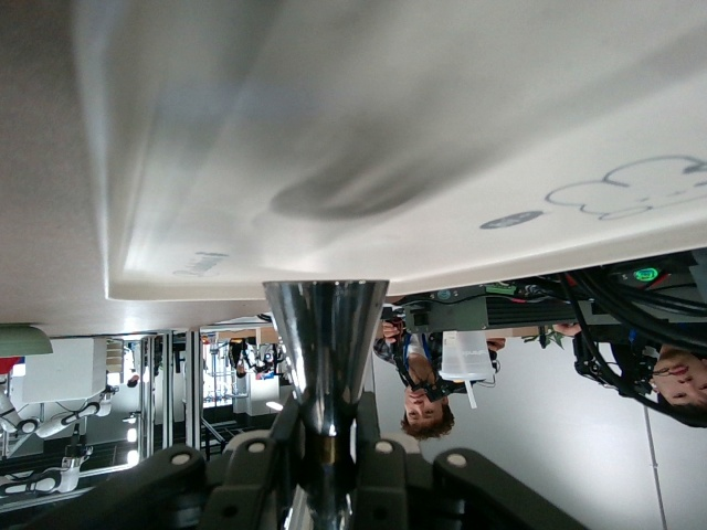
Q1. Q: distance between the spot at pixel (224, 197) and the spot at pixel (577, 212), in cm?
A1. 13 centimetres.

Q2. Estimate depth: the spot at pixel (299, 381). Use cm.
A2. 13 centimetres.

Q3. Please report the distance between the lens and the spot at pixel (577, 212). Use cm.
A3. 16 centimetres.

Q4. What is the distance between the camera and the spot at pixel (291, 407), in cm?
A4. 15 centimetres.

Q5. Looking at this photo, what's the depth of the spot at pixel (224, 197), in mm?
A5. 121 millimetres.

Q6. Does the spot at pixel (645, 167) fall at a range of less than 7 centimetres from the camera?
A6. No.

